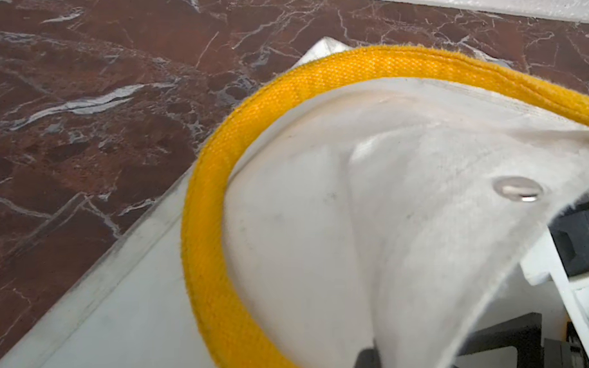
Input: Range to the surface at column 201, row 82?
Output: approximately 17.9 inches
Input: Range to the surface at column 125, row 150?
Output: approximately 15.9 inches
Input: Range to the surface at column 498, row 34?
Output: approximately 23.2 inches
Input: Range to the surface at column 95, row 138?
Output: approximately 16.0 inches
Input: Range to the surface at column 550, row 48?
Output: approximately 23.4 inches
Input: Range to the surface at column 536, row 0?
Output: approximately 25.7 inches
